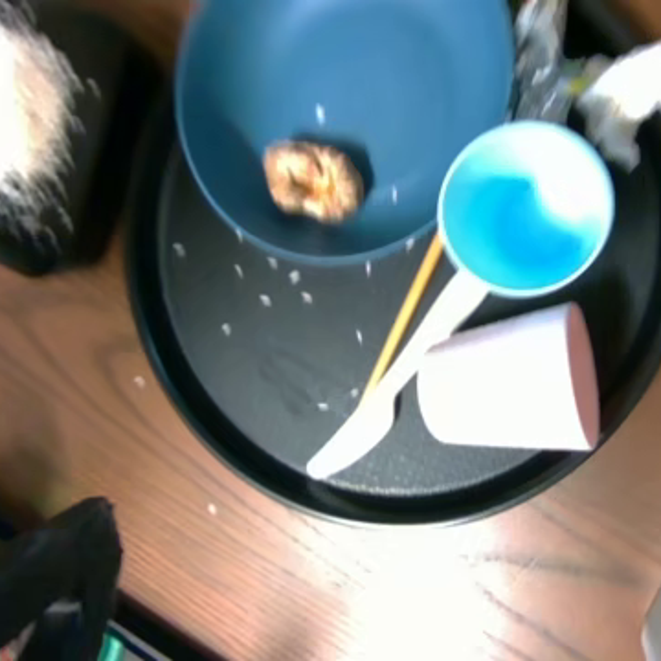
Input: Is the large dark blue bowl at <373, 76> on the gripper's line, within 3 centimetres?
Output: no
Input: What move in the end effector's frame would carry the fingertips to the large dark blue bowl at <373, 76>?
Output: left by 3.0 centimetres / up by 6.0 centimetres / forward by 32.9 centimetres
